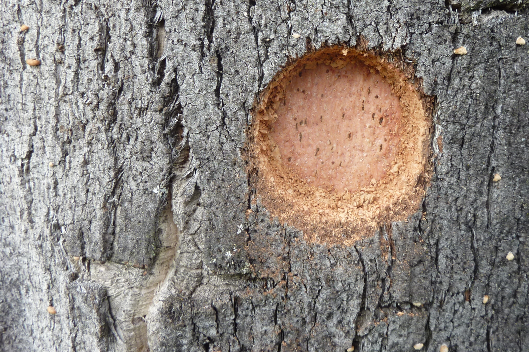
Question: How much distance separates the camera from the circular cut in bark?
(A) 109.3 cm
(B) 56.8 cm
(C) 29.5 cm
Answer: C

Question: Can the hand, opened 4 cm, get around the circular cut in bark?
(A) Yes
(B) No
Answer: B

